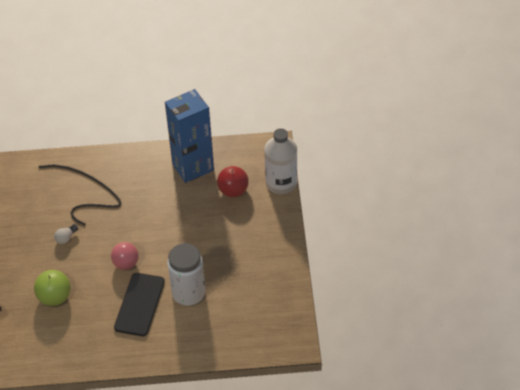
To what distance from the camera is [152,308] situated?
2.35 m

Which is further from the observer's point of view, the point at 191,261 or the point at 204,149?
the point at 204,149

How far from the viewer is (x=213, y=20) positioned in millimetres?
3878

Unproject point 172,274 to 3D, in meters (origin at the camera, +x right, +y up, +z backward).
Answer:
(-0.169, -0.153, -2.292)

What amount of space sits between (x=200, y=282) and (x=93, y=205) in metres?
0.35

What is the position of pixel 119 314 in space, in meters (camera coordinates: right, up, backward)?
(-0.278, -0.236, -2.348)

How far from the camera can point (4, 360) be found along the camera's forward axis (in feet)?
7.53

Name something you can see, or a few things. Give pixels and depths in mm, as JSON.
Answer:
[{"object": "box", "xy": [189, 135], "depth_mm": 2459}, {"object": "ball", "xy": [124, 256], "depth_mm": 2384}]

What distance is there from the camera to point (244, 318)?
234.5 cm

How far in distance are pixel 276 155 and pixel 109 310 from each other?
1.535ft

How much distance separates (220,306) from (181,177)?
1.139 feet

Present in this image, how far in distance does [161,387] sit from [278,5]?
1.47m

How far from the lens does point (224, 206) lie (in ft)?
8.28

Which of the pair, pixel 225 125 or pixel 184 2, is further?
pixel 184 2

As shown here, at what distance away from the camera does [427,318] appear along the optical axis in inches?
123.44

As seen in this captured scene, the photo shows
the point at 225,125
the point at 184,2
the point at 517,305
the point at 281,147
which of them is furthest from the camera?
the point at 184,2

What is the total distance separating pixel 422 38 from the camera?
3.80m

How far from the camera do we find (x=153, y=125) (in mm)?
3591
